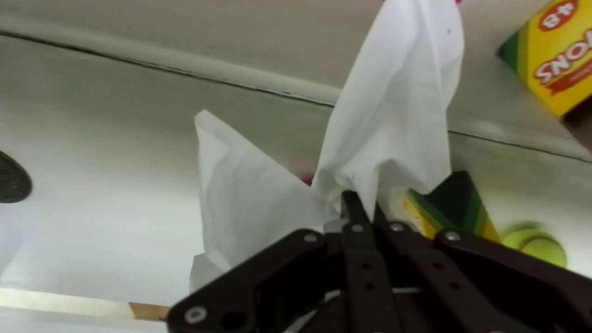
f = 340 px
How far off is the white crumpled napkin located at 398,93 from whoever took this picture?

I'd say 146 mm.

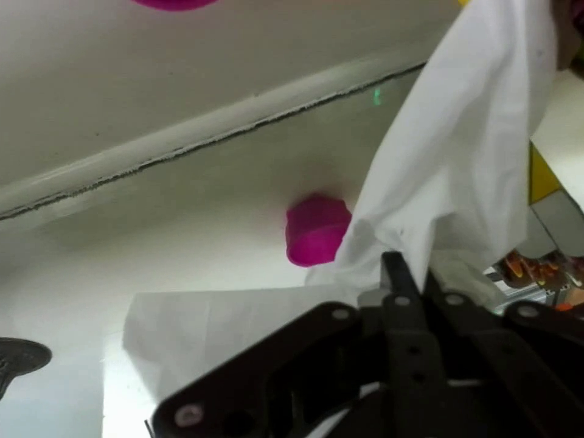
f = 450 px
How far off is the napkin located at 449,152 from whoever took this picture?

I'd say 144 mm.

